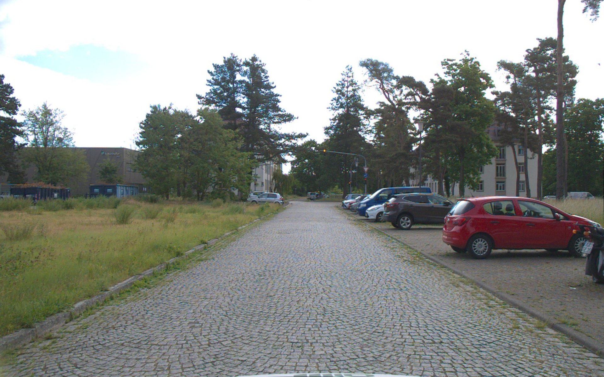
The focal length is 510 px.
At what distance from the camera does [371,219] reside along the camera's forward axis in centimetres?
2944

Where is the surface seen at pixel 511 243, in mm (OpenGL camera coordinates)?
(5016, -1352, -12476)

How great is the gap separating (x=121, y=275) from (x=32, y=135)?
7628cm

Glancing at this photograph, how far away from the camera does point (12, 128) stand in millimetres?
77499

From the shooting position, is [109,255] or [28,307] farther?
[109,255]

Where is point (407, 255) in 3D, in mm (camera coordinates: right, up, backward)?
(2688, -1781, -13594)

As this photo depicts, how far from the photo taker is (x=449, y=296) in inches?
305

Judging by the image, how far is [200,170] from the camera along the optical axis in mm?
50913

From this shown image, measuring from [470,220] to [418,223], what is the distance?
10.7 m

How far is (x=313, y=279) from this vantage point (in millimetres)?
9200

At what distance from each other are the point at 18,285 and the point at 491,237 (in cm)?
1028

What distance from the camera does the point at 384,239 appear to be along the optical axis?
1818 centimetres

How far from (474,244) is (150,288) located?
770 cm

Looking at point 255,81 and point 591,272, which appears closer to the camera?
point 591,272

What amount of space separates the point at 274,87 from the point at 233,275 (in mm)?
70657

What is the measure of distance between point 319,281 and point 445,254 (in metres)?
5.96

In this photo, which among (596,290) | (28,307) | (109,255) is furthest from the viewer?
(109,255)

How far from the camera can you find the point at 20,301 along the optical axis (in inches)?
255

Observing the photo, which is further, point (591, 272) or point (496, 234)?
point (496, 234)

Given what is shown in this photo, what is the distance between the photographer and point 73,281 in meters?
7.81

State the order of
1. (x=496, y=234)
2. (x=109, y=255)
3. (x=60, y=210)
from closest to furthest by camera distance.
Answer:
(x=109, y=255)
(x=496, y=234)
(x=60, y=210)

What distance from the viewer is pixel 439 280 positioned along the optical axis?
31.2ft

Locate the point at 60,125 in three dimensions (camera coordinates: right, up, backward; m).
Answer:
(-37.41, 8.63, -77.21)
